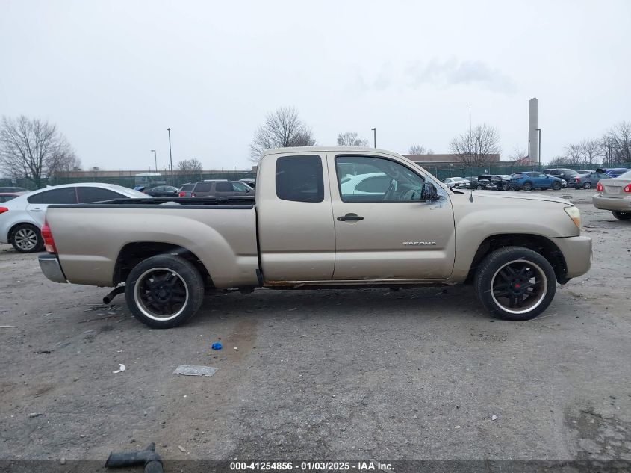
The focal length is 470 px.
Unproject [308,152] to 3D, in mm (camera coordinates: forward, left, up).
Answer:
(5184, 82, 921)

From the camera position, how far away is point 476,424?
3.02 metres

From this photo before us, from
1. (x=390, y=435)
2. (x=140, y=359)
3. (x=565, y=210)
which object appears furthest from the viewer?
(x=565, y=210)

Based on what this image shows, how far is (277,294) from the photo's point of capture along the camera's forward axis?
20.8 feet

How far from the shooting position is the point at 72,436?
3.02 meters

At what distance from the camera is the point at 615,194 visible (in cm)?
1243

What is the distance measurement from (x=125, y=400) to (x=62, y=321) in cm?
245

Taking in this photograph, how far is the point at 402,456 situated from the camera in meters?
2.72

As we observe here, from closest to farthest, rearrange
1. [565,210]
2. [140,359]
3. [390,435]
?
[390,435] → [140,359] → [565,210]

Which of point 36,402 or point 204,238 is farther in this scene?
point 204,238

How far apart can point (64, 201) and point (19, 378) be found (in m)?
7.82

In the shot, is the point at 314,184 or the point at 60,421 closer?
the point at 60,421

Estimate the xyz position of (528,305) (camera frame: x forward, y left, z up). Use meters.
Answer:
(5.01, -2.25, -0.73)

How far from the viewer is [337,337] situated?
4617 mm

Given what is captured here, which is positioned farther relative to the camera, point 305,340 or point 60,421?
point 305,340

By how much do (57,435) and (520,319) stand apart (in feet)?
14.0

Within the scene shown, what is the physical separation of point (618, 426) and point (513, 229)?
231cm

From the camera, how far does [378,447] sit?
2811 mm

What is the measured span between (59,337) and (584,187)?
4335cm

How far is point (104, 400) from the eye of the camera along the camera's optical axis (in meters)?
3.48

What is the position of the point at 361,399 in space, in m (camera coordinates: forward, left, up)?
(3.38, -0.33, -1.16)

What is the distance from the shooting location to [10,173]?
4638cm

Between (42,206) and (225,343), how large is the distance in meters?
8.38
